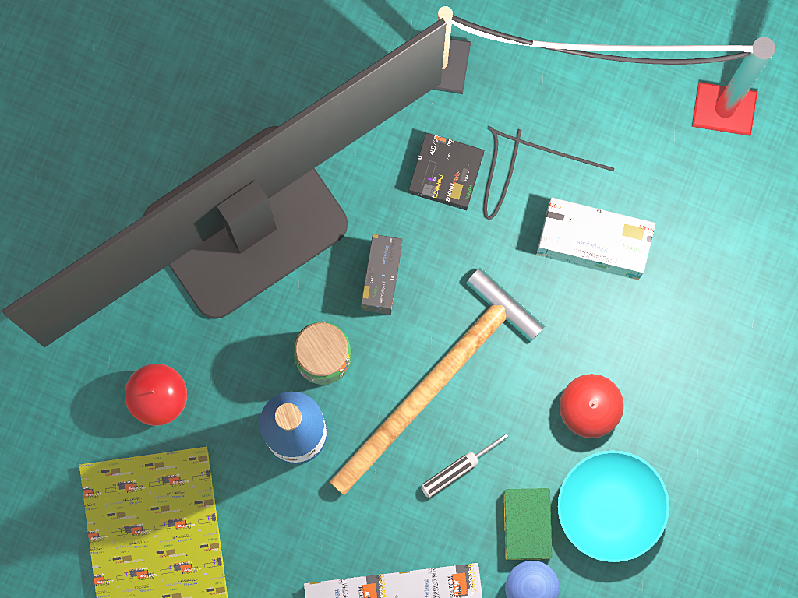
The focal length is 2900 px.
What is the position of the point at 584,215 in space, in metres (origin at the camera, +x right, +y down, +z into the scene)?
(0.229, -0.103, 3.577)

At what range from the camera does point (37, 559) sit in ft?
11.820

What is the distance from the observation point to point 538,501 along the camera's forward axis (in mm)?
3586

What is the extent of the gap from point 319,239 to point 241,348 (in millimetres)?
168

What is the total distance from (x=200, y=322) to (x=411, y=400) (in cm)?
28.4

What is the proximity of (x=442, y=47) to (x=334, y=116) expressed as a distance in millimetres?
150

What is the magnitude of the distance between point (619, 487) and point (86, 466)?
66.3cm

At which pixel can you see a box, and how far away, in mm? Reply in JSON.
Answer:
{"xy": [446, 171], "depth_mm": 3629}

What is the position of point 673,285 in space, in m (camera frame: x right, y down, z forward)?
(0.345, -0.017, 3.644)

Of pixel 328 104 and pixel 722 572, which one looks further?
pixel 722 572

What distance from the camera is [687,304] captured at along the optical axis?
364.1 cm

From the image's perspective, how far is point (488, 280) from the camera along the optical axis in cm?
361.9

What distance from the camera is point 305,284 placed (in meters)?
3.642

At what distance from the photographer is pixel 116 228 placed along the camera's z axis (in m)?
3.650

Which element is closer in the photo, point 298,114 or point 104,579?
point 298,114

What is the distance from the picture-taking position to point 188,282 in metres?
3.632

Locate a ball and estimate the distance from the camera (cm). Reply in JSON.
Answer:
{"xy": [532, 581], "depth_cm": 353.6}

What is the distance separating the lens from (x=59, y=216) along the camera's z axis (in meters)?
3.651
